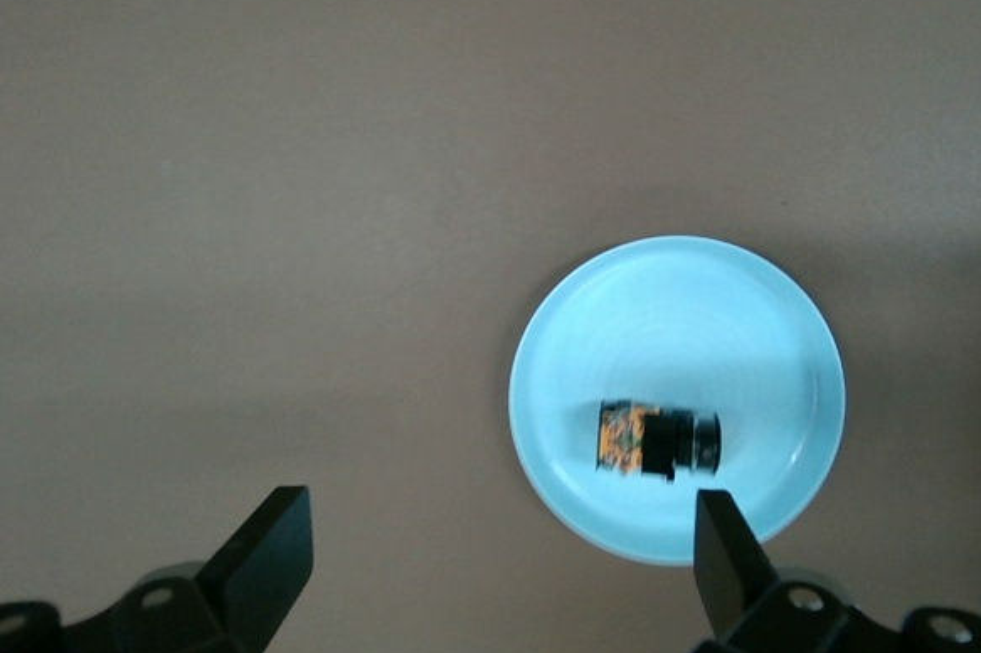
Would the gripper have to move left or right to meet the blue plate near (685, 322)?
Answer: right
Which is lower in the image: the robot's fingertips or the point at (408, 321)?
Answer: the robot's fingertips
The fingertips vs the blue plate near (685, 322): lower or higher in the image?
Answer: lower
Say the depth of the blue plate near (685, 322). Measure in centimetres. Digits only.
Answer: 37.6
